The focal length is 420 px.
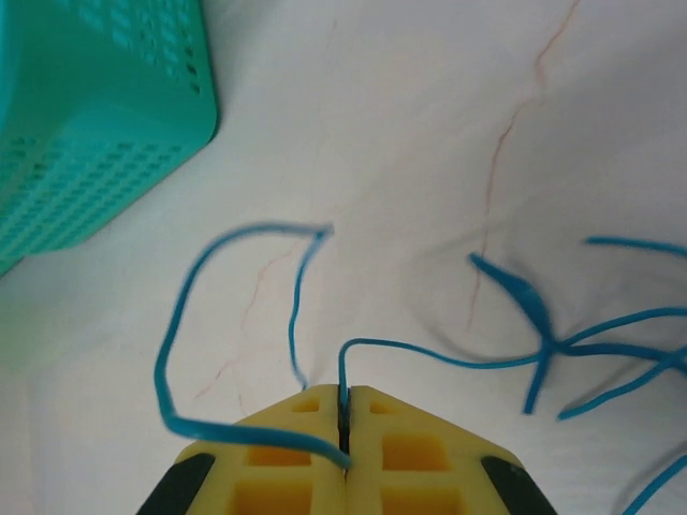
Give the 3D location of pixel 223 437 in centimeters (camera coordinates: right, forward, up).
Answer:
(-1.9, 6.8, -2.9)

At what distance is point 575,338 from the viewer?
0.393 ft

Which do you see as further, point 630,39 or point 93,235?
point 93,235

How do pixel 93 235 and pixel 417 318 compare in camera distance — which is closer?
pixel 417 318

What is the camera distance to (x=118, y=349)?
0.928 ft

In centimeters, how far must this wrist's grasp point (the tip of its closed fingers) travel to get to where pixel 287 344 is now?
9.8

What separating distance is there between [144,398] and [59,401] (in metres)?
0.135

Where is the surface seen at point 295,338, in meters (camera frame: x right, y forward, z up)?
(-0.020, 0.185, -0.036)

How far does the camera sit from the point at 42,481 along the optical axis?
35.1 cm

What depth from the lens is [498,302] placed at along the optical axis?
0.438 ft

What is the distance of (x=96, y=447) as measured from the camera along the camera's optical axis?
0.296m

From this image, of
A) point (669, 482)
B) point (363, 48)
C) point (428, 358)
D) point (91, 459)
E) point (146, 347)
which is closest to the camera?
point (669, 482)

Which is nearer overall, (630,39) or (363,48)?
(630,39)

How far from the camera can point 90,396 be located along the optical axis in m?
0.305

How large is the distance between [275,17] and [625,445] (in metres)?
0.220

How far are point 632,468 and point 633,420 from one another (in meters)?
0.013

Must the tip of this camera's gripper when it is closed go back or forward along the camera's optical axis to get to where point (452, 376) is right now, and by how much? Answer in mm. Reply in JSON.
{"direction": "forward", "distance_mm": 47}

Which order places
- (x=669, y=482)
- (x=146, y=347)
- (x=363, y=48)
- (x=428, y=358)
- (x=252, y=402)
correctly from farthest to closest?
(x=146, y=347) > (x=252, y=402) > (x=363, y=48) > (x=428, y=358) > (x=669, y=482)

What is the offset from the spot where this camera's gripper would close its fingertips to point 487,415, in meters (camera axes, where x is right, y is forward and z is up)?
(0.045, 0.040, -0.017)

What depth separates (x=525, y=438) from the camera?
12.7cm

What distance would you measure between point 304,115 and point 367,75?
35 mm

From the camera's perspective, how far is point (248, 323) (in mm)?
204

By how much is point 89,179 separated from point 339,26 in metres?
0.144

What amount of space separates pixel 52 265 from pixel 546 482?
0.396 m

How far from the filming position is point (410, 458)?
0.073 metres

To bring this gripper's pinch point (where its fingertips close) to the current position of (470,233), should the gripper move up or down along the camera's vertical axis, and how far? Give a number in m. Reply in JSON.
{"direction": "up", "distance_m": 0.042}

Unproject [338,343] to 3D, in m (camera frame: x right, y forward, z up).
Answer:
(-0.001, 0.171, -0.035)
